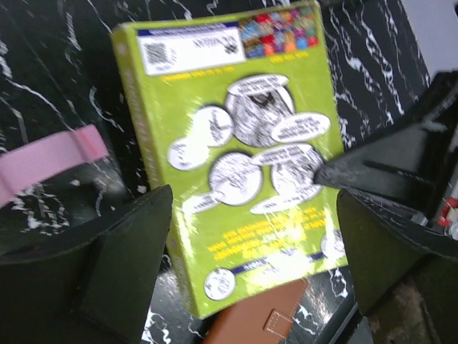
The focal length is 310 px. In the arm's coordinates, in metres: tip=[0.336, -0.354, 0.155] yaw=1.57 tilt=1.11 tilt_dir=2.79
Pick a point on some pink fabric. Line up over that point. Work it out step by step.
Pink fabric: pixel (43, 159)
Spot straight below the gripper: (198, 194)
Gap right in the picture ≈ -0.085 m
Gap up in the picture ≈ 0.022 m
Picture right, in the arm's axes = (cos(yaw), sin(yaw)) = (cos(1.57), sin(1.57)) = (0.001, 1.000)
Picture up, in the arm's axes = (-sin(yaw), cos(yaw)) = (-1.000, 0.001)
Move = gap right × picture right + gap up × picture up = -0.085 × (0.001, 1.000) + 0.022 × (-1.000, 0.001) = (-0.022, -0.085) m
New position = tip + move = (0.336, -0.354) + (-0.022, -0.085) = (0.314, -0.439) m
Length of the move = √((-0.022)² + (-0.085)²) = 0.088 m
Already lined up (within 0.02 m)? 0.088 ≥ 0.02, so no
